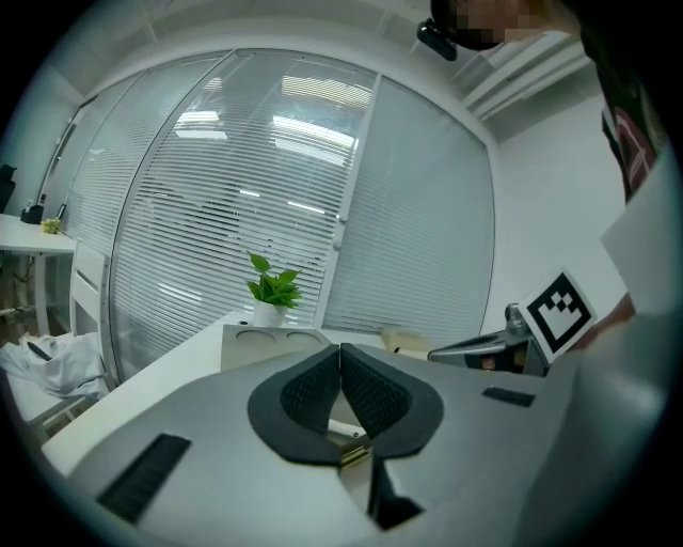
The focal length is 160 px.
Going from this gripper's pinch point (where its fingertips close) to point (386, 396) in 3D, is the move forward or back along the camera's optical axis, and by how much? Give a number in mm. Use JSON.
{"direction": "back", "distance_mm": 47}

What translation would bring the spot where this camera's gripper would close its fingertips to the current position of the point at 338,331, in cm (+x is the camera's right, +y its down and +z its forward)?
(-1.5, 18.9, 51.0)

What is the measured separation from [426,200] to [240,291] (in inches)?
37.28

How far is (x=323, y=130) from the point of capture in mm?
600

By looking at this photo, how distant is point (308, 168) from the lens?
59.1 cm

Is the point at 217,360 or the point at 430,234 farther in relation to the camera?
the point at 430,234

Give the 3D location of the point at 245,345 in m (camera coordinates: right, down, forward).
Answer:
(-0.171, 0.135, 0.251)

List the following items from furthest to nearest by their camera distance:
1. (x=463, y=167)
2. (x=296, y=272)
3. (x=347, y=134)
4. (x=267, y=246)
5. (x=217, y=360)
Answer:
(x=463, y=167)
(x=347, y=134)
(x=267, y=246)
(x=296, y=272)
(x=217, y=360)

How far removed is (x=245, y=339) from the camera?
27.4 cm

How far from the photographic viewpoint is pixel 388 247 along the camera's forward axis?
2.241 feet

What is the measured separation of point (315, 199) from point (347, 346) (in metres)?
0.609

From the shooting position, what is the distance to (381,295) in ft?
2.221

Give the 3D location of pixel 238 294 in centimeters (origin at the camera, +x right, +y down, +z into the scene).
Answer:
(-37.8, 8.6, 53.5)

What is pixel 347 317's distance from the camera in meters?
0.641

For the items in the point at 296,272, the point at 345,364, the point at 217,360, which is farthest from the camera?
the point at 296,272

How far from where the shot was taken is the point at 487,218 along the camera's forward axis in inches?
34.91

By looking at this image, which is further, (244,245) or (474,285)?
(474,285)

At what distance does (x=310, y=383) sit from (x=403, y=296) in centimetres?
70.3

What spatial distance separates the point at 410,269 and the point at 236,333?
69.8 cm

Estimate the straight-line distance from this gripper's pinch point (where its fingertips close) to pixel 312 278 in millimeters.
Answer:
505

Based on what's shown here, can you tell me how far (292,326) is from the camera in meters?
0.560

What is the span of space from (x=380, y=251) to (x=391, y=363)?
0.626 m

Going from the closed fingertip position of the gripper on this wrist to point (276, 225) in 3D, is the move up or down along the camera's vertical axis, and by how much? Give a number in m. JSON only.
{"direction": "up", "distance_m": 0.223}

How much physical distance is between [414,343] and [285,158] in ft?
2.851

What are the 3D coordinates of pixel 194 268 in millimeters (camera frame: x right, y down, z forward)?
(-556, -9, 490)

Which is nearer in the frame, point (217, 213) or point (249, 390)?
point (249, 390)

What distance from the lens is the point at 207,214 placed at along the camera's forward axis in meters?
0.498
